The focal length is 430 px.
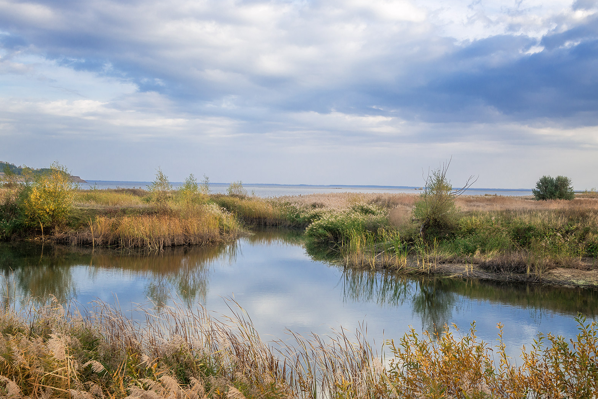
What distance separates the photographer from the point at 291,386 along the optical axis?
4561mm

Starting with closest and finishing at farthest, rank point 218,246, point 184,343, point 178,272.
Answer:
point 184,343 → point 178,272 → point 218,246

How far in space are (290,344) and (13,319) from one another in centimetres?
372

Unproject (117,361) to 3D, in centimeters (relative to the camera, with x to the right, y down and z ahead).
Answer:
(-206, 185, 497)

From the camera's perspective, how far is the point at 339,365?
486cm

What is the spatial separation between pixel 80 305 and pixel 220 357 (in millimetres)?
4611

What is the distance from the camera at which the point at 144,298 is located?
30.7 feet

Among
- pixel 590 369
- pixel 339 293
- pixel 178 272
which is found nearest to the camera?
pixel 590 369

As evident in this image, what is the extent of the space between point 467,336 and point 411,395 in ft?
2.48

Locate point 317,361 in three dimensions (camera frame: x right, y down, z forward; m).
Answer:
(0.24, 2.14, 5.66)

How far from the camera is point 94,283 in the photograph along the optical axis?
10617 millimetres

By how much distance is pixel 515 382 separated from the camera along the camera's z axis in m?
3.41

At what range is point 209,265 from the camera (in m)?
13.7

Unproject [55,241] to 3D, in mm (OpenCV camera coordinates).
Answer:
(-9431, 1624, 17041)

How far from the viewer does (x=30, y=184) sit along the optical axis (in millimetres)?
17837

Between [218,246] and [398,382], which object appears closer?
[398,382]

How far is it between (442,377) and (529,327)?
4.96m

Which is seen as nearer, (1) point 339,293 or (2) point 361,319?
(2) point 361,319

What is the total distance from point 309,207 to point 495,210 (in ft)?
37.4

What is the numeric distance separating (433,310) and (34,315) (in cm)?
704

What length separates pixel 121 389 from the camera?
3.55 m

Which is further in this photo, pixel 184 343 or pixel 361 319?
pixel 361 319

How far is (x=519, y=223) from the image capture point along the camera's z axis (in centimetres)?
1457
